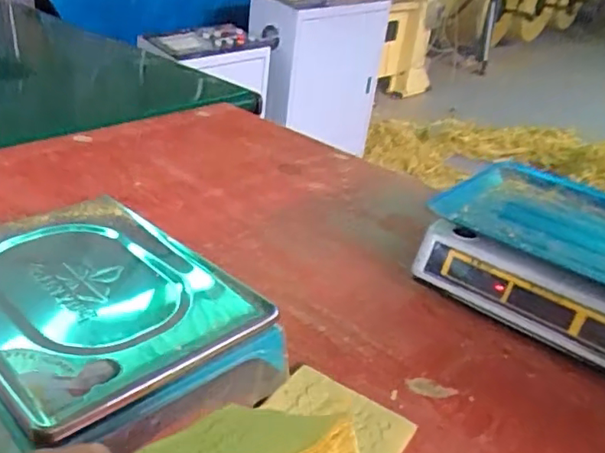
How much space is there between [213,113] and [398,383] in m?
0.834

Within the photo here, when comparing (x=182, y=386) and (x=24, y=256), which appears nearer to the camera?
(x=182, y=386)

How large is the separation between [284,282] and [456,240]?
0.213 meters

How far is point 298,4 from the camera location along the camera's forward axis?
8.460 feet

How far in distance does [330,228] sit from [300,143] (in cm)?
31.7

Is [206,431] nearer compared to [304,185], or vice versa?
[206,431]

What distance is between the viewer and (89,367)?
419 millimetres

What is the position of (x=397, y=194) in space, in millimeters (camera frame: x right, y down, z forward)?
(160, -54, 1034)

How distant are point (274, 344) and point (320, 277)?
0.254m

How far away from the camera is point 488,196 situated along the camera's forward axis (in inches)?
31.40

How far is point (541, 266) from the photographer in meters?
0.674

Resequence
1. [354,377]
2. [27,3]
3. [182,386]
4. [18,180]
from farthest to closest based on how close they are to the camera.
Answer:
[27,3] → [18,180] → [354,377] → [182,386]

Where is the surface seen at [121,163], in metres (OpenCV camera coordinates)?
(-0.317, -0.110, 0.996)

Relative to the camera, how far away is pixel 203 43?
2330 millimetres

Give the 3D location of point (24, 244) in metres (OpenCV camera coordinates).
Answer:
(-0.275, 0.018, 0.550)

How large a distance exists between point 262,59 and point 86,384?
2.248 meters

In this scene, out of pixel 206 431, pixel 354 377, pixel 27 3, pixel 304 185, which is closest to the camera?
pixel 206 431

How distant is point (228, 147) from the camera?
3.667 feet

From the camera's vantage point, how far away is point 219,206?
2.938ft

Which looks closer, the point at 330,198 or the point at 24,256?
the point at 24,256

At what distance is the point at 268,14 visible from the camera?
2.586 meters

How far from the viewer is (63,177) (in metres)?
0.955

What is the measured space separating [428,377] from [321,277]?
8.05 inches
